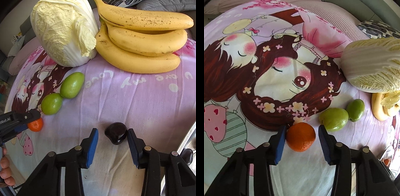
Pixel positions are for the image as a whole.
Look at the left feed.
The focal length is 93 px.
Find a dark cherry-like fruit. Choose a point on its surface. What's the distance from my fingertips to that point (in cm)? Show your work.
Where the fingertips would meet: pixel (112, 131), depth ≈ 12.9 cm
Dark cherry-like fruit: pixel (116, 133), depth ≈ 11.5 cm
Forward = object depth - fingertip depth = 11.5 - 12.9 = -1.4 cm
Right of the fingertips ≈ 0.5 cm
Down from the fingertips ≈ -0.2 cm
Distance = sqrt(forward^2 + right^2 + down^2) = sqrt((-1.4)^2 + 0.5^2 + (-0.2)^2) = 1.5 cm
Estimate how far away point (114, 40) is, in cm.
11.8
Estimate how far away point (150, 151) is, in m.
0.071
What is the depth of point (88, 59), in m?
0.178
